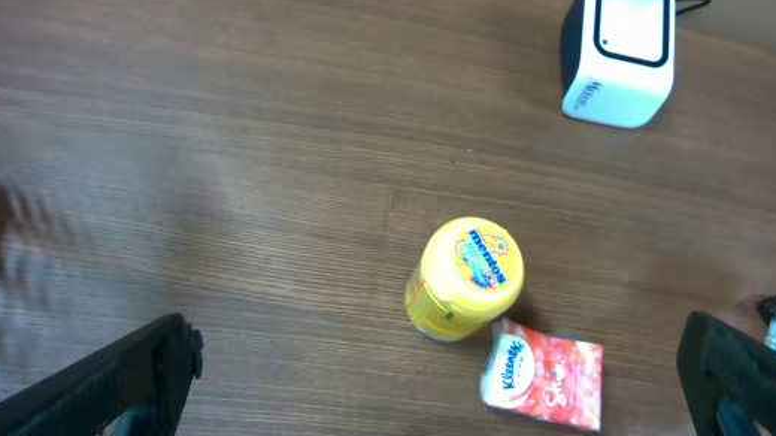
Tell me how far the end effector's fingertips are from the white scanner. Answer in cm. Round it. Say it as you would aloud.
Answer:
thirty-nine centimetres
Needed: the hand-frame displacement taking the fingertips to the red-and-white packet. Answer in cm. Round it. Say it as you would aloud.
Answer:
seven centimetres right; eighteen centimetres down; fourteen centimetres forward
